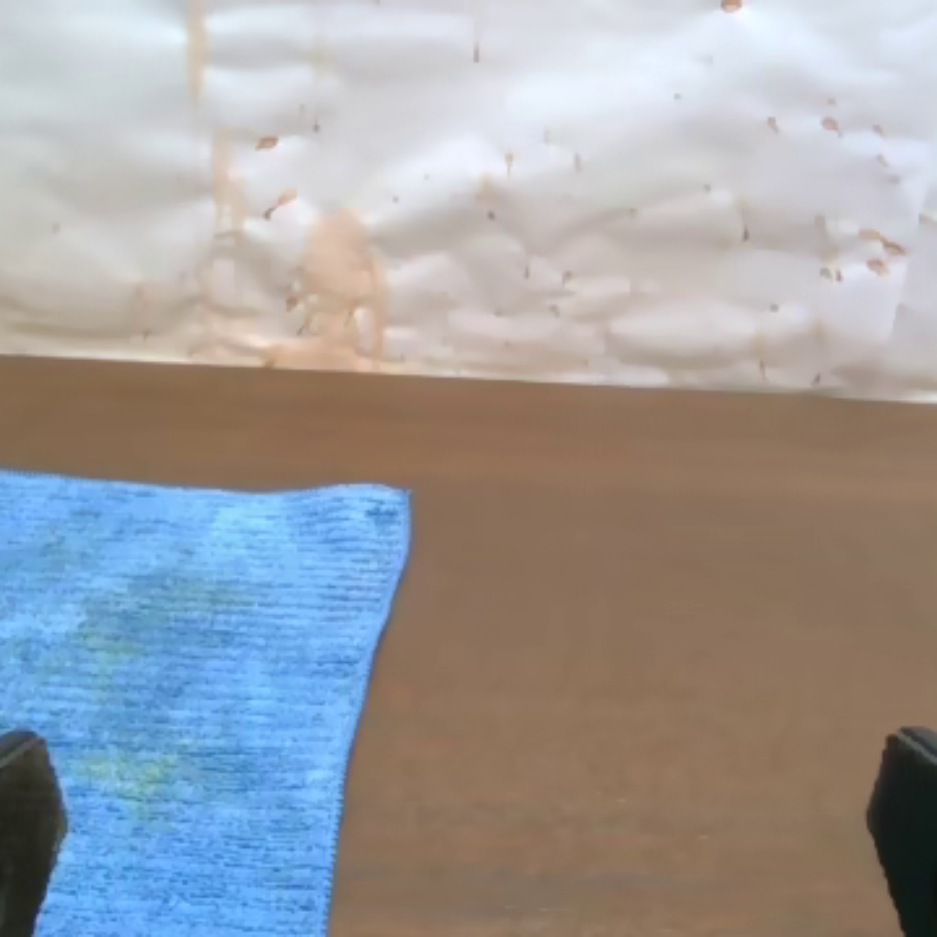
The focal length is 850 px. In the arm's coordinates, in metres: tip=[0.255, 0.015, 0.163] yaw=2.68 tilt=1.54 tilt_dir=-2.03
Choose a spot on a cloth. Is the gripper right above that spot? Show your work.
Cloth: pixel (48, 651)
Spot straight below the gripper: below the image
Error right in the image ~ -0.171 m
Error up in the image ~ 0.191 m
Image right, in the arm's axes = (cos(yaw), sin(yaw)) = (cos(2.68), sin(2.68)) = (-0.895, 0.445)
Image up, in the arm's axes = (-sin(yaw), cos(yaw)) = (-0.445, -0.895)
Move = error right * image right + error up * image up = -0.171 * (-0.895, 0.445) + 0.191 * (-0.445, -0.895) = (0.068, -0.247) m
New position = tip + move = (0.255, 0.015) + (0.068, -0.247) = (0.323, -0.232) m
Length of the move = sqrt(0.068**2 + (-0.247)**2) = 0.256 m
Lined up (within 0.02 m)? 0.256 >= 0.02, so no
